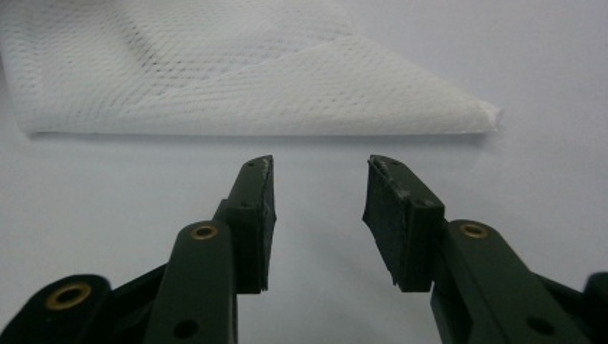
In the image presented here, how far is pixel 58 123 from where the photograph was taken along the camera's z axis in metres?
0.20

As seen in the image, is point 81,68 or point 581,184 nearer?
point 581,184

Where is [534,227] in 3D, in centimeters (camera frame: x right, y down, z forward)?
(10.3, 2.5, 13.8)

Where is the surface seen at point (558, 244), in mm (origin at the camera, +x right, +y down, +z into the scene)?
(110, 31, 133)

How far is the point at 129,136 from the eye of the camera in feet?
0.65

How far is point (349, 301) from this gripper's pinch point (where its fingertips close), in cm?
5.4

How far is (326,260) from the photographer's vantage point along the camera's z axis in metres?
0.14

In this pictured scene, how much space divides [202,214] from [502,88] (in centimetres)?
18.2

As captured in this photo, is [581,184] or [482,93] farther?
[482,93]

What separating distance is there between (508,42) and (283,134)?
153mm

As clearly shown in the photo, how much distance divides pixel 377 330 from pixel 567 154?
12.7 centimetres

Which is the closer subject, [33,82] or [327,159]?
[327,159]

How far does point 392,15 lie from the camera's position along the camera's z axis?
0.22 m

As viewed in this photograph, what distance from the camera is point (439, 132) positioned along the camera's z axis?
164 mm

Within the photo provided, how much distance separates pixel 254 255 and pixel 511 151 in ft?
0.48

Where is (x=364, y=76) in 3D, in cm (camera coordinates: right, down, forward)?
(3.7, -5.8, 19.0)

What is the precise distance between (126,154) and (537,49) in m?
0.26

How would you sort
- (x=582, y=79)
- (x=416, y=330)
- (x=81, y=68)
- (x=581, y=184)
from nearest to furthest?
(x=416, y=330) → (x=581, y=184) → (x=582, y=79) → (x=81, y=68)

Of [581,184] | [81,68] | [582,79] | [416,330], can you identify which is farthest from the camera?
[81,68]

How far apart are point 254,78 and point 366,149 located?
0.08 metres

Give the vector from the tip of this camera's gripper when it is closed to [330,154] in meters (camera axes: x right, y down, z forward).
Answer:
(0.006, -0.016, 0.059)

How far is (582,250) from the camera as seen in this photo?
5.16 inches

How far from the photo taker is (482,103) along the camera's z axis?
0.551 feet

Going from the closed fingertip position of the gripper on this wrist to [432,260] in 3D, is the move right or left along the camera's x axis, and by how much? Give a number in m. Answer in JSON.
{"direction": "right", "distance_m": 0.023}

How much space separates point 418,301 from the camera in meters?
0.13

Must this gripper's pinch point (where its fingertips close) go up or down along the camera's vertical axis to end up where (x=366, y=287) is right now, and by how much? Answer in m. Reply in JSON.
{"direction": "down", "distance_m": 0.043}

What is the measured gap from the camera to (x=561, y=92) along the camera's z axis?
6.72 inches
